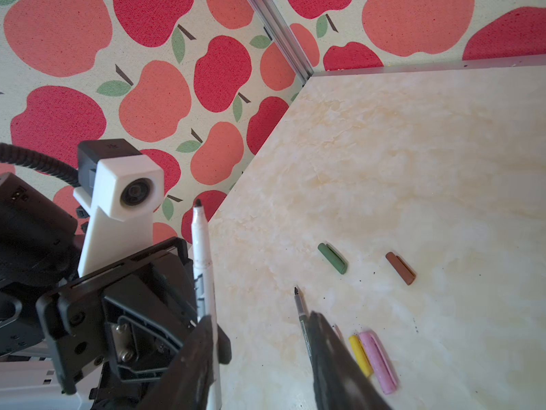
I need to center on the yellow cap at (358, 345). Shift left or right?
right

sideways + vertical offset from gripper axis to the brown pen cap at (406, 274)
right by 18.5 cm, down by 12.5 cm

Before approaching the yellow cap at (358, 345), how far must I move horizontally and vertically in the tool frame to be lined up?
right by 12.3 cm, down by 19.6 cm

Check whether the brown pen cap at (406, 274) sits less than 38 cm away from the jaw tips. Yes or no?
yes

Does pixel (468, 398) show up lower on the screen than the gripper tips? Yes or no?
yes

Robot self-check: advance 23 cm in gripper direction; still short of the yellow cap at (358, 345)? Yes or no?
no

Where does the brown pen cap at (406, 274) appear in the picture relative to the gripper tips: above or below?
above

